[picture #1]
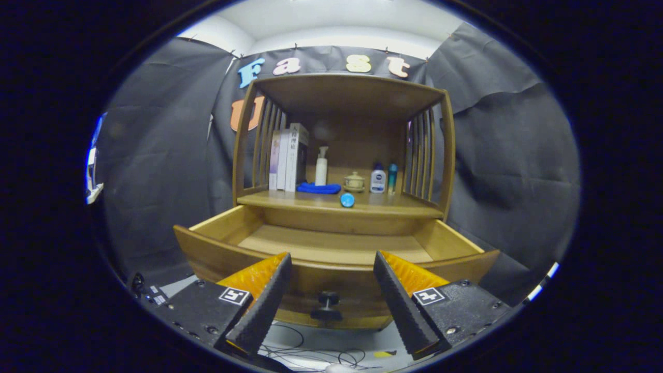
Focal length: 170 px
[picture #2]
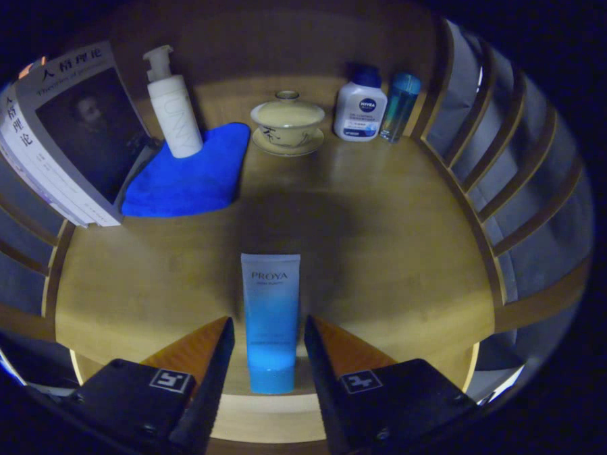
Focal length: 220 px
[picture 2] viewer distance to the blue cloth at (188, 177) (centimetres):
20.3
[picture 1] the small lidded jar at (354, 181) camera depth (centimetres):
61.9
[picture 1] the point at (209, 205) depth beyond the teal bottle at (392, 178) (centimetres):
28.4
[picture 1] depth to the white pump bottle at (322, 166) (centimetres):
65.2
